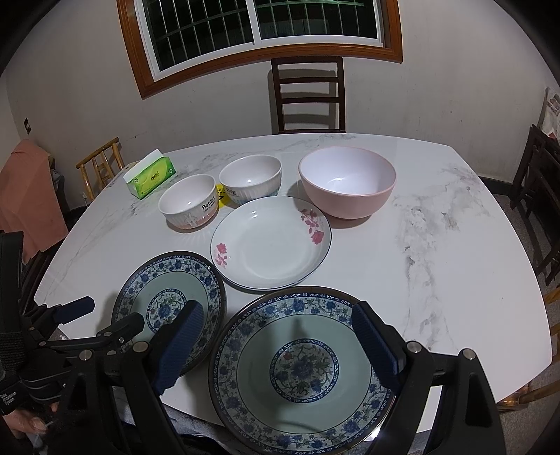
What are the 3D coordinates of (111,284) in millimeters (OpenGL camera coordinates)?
(-317, -81, -317)

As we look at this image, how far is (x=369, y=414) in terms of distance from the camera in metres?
0.145

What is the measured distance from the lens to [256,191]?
1.116 ft

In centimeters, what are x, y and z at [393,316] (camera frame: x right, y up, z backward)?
(14.3, -9.0, -22.2)

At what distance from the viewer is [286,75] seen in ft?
2.822

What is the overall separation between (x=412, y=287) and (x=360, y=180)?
210 millimetres

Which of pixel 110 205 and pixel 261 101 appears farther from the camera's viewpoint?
pixel 261 101

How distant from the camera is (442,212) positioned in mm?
317

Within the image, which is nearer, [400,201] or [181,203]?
[400,201]

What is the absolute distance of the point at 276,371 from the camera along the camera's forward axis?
0.200 m

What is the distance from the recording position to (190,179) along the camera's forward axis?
1.270 ft

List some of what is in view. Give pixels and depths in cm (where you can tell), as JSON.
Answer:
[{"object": "large pink bowl", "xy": [347, 181], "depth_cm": 36.9}, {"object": "green tissue pack", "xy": [151, 176], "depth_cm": 48.9}, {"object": "white marble-patterned table", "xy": [454, 251], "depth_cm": 25.9}, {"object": "rabbit motif", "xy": [188, 203]}]

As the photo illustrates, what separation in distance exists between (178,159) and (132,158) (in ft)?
3.467

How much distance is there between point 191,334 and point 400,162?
1.791ft

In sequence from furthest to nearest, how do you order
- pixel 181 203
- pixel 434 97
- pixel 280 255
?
1. pixel 434 97
2. pixel 181 203
3. pixel 280 255

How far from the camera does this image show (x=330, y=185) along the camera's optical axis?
370 mm

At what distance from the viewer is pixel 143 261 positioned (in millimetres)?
342

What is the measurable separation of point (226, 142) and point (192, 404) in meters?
0.688
